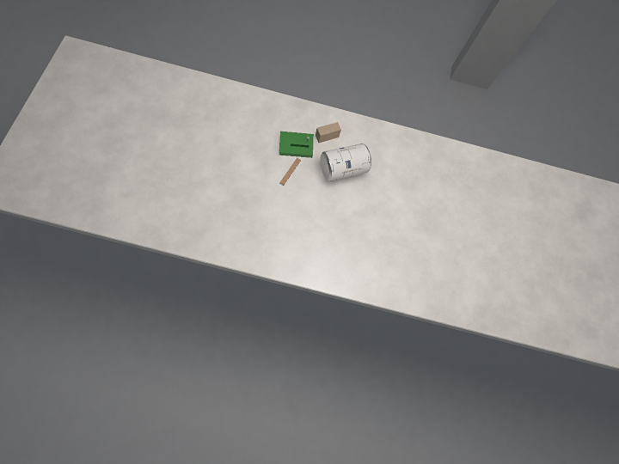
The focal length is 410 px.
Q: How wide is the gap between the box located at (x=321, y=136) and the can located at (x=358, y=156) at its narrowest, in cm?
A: 5.1
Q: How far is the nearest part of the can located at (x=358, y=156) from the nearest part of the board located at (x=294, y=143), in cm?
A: 2.5
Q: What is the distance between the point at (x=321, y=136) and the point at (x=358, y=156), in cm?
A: 12.2
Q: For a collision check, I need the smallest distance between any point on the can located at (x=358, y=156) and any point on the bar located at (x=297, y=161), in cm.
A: 5.0
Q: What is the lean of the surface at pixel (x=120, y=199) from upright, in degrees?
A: 90
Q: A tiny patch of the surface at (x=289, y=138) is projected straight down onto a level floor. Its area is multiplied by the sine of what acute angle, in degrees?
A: 90
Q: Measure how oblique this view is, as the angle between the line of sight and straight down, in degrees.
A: 21
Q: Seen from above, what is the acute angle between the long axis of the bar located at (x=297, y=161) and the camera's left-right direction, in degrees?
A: 60
